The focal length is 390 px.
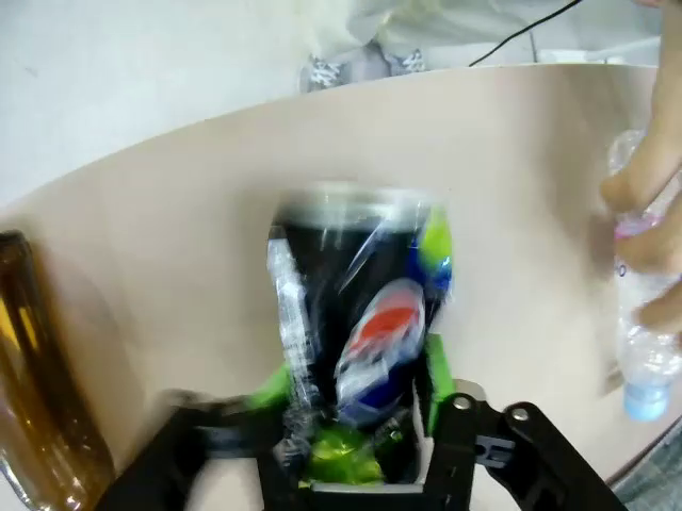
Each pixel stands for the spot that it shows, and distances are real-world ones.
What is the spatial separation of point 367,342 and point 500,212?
0.298 ft

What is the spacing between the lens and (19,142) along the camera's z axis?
685mm

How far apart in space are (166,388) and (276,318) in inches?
2.35

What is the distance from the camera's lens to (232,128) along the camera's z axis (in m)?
0.13

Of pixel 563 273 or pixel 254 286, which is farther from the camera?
pixel 563 273

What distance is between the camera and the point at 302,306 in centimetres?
10.8

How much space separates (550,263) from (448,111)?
0.09 meters

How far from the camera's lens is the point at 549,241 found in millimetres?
167

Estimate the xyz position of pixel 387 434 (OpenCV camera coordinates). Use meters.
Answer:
(0.015, 0.056, 0.116)

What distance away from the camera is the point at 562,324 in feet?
0.59

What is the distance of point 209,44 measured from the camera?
2.425 ft

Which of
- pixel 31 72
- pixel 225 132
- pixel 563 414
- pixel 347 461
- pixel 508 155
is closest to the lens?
pixel 347 461

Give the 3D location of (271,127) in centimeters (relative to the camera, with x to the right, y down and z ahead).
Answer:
(-2.6, -5.0, 13.6)

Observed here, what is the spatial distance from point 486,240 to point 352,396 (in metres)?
0.09

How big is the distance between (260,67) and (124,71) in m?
0.32

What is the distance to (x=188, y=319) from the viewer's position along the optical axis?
14.6 centimetres

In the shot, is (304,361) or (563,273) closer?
(304,361)

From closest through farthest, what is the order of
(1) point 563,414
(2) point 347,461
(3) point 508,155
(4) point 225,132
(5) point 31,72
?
(2) point 347,461
(4) point 225,132
(3) point 508,155
(1) point 563,414
(5) point 31,72

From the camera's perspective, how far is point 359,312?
110mm

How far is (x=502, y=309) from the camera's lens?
170 millimetres

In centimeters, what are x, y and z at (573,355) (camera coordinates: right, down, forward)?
(13.2, 5.3, 18.7)

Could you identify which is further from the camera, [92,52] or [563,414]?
[92,52]

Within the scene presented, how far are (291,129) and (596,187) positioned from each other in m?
0.15
